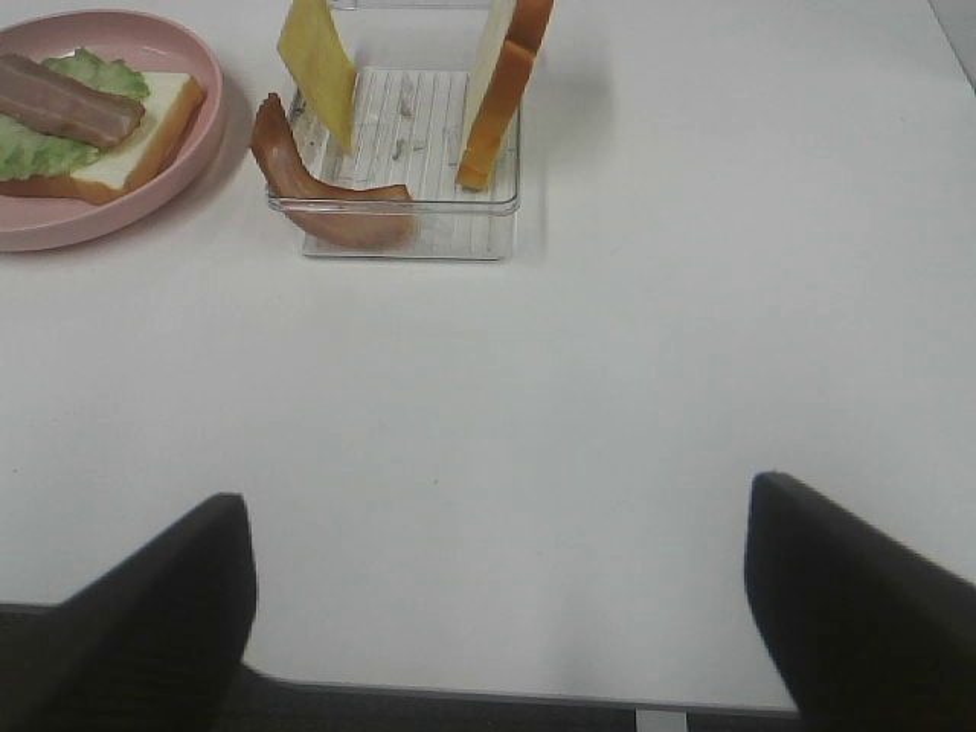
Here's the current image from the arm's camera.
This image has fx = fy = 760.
Is the cheese at (310, 44) inside 20 centimeters of the manipulator's finger tips?
[a] Yes
[b] No
Answer: [b]
The food tray at (412, 98): nearer than 90 centimeters to the end effector's fingertips?
[a] Yes
[b] No
Answer: [a]
closer to the fingers: the top bread slice at (520, 52) or the lettuce at (28, 153)
[a] the lettuce
[b] the top bread slice
Answer: [b]
